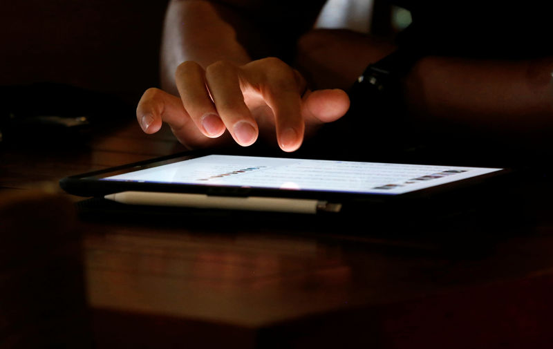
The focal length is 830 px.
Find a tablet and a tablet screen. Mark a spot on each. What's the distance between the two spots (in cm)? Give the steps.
Tablet: at (278, 183), depth ~ 53.5 cm
Tablet screen: at (303, 174), depth ~ 56.9 cm
Gap across the image ~ 1.8 cm
Depth gap = 56.9 - 53.5 = 3.4 cm
Distance = sqrt(gap across the image**2 + depth gap**2) = sqrt(1.8**2 + 3.4**2) = 3.8 cm
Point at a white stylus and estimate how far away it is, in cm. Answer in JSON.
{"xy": [225, 202], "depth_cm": 51.7}
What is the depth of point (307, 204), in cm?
50.5
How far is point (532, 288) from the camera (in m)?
0.447
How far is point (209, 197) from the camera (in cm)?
52.0
